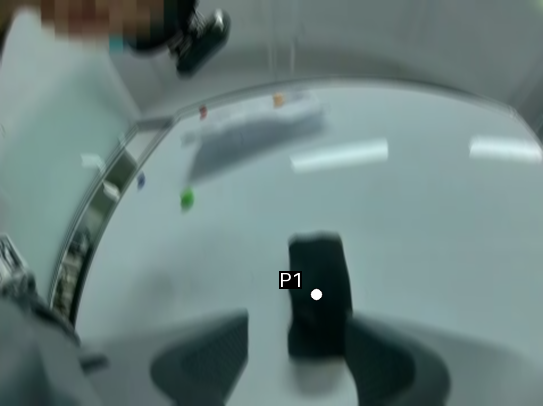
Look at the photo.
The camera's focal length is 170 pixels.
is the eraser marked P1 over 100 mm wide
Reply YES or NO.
NO

